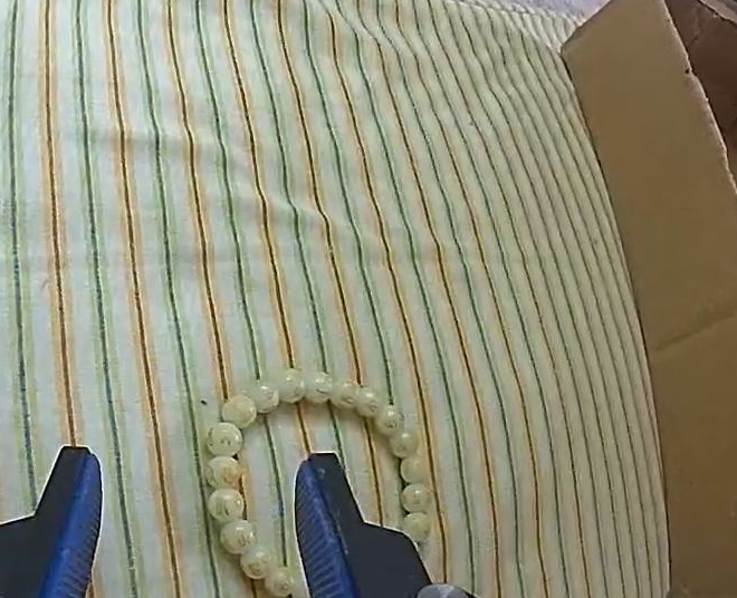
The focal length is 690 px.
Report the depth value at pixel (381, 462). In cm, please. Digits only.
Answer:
17.4
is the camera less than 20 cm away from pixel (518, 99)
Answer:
No
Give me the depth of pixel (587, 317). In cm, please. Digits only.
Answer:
23.9
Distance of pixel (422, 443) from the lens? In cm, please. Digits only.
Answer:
18.2
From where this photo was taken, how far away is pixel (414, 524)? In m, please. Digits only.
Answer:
0.169
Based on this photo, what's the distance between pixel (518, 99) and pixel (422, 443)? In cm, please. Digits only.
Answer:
15.4
